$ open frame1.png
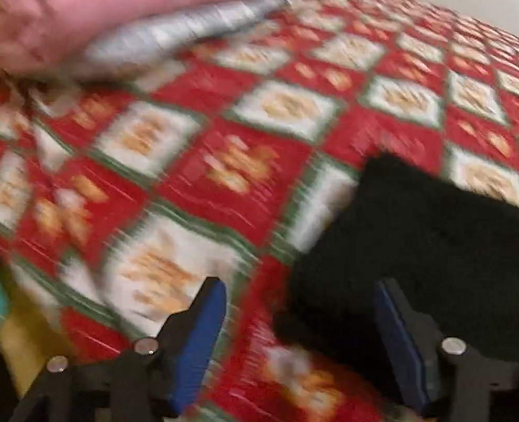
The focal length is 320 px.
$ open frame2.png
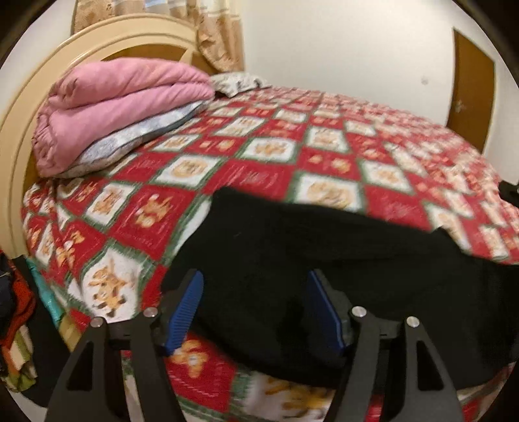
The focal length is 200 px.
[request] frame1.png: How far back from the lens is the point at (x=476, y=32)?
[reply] 27.1 inches.
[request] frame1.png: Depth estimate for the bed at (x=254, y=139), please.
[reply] 9.8 inches.
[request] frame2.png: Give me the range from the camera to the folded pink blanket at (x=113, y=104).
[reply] 10.7 inches.
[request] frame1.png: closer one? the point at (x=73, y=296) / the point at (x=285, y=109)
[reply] The point at (x=73, y=296).
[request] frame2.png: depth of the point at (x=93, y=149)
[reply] 10.1 inches.
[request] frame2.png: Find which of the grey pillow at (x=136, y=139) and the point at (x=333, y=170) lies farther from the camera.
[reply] The grey pillow at (x=136, y=139).
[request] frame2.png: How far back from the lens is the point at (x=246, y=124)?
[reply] 16.9 inches.
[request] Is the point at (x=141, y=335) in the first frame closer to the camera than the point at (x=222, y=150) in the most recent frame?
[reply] Yes.
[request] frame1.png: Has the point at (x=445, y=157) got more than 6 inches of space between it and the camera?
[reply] Yes.
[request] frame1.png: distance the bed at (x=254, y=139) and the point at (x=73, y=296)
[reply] 7.0 inches.
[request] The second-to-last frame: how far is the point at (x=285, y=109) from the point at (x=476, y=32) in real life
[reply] 34.2 inches.
